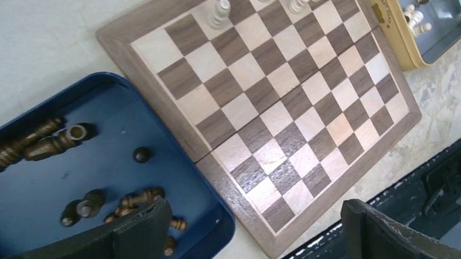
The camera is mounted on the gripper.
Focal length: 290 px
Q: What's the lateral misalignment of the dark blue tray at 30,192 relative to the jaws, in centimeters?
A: 20.8 cm to the left
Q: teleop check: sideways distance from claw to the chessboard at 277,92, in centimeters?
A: 1.1 cm to the right
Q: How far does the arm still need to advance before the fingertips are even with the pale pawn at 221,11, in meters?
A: 0.185 m
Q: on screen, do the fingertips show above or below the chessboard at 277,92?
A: below
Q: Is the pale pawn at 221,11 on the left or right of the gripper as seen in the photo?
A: left
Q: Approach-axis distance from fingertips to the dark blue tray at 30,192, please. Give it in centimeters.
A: 6.6 cm
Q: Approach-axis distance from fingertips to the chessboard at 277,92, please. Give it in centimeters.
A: 18.3 cm
